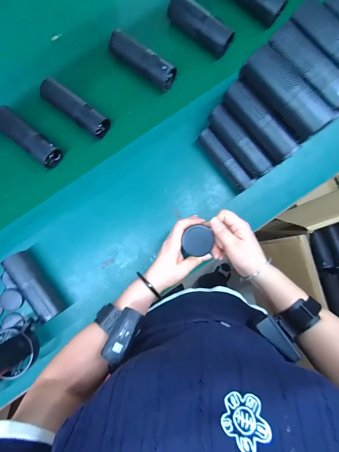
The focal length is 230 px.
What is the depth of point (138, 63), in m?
0.510
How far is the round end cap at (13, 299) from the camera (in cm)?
53.1
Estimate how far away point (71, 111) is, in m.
0.519
